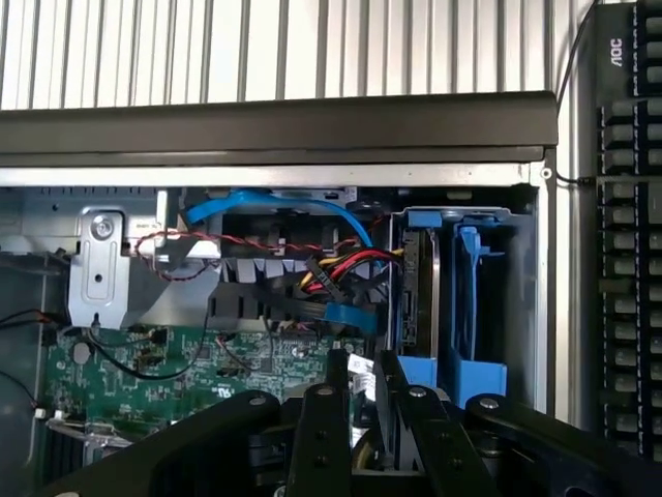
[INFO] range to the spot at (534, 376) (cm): 19
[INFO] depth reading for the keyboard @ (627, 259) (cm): 30
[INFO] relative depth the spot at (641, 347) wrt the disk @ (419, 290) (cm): 9
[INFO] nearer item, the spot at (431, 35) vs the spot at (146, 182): spot at (146, 182)
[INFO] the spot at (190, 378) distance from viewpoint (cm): 37
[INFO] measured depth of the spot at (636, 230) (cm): 31
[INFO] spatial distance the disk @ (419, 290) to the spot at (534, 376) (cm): 7
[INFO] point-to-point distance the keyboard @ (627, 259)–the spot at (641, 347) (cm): 7
